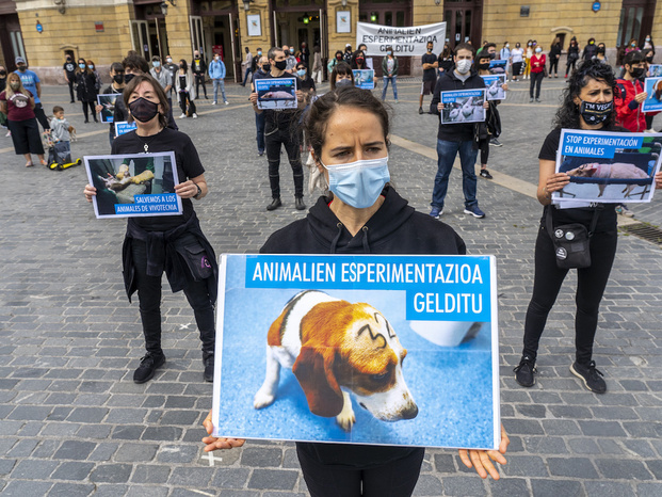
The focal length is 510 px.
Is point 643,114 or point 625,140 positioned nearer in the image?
point 625,140

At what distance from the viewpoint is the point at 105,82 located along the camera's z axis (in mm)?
30215

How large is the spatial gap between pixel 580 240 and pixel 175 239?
2.79 m

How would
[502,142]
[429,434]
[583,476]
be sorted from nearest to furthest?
[429,434] < [583,476] < [502,142]

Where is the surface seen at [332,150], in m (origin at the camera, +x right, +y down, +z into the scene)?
(0.00, -0.37, 1.93)

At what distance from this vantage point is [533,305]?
3801 mm

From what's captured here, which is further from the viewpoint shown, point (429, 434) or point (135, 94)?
point (135, 94)

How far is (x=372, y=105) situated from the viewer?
1.91 m

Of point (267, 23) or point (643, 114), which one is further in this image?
point (267, 23)

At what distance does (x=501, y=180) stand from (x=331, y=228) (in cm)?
790

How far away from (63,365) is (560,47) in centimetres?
2718

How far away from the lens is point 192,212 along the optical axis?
3910mm

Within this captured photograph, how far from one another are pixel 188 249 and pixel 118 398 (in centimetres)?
124

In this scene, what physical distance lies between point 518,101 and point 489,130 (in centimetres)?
1169

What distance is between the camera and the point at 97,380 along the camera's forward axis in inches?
161

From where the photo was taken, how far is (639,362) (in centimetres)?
399

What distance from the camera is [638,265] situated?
18.8ft

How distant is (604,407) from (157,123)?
147 inches

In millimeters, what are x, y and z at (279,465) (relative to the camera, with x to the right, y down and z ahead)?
(-315, 1342, 3191)

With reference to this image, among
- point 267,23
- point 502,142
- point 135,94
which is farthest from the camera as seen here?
point 267,23

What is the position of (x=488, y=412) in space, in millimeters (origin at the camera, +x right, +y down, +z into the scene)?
(518, 537, 1675)

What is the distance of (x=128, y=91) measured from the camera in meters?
3.64

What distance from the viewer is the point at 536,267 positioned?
12.2ft
